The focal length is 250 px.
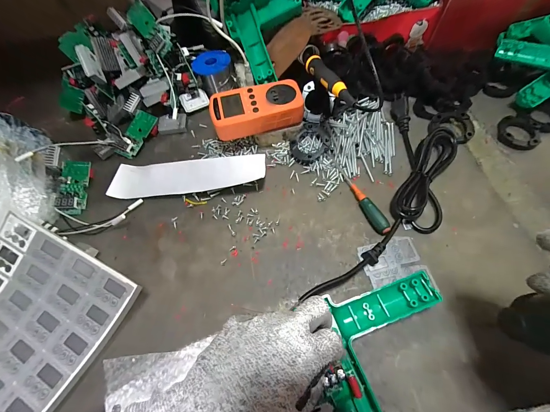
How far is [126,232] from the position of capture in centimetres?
33.2

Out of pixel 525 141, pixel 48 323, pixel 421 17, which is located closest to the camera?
pixel 48 323

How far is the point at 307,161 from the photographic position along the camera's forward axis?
365 mm

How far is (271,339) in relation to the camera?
0.169 metres

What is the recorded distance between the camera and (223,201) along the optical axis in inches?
13.64

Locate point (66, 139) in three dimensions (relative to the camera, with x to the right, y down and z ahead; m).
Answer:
(-0.344, -0.110, 0.411)

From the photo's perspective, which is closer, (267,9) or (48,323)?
(48,323)

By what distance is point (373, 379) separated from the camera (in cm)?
24.4

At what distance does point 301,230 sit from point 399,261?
122 mm

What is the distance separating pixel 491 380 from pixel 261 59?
0.484m

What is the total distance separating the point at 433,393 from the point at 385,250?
0.142 m

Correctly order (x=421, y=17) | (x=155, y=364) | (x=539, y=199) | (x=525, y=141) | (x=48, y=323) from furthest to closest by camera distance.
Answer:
(x=421, y=17)
(x=525, y=141)
(x=539, y=199)
(x=48, y=323)
(x=155, y=364)

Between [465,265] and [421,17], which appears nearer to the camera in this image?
[465,265]

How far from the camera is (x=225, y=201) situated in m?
0.346

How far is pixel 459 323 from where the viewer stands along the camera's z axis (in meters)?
0.265

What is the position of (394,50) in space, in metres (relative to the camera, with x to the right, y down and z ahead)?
(0.195, -0.254, 0.406)

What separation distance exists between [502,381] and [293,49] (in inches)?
18.64

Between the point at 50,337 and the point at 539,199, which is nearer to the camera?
the point at 50,337

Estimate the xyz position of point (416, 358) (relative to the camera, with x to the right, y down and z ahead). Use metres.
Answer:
(0.144, 0.155, 0.252)

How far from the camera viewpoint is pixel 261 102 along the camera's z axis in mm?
340

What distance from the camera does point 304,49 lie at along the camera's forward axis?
373 mm

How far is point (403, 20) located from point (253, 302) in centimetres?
48.1

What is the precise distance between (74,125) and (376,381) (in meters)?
0.587
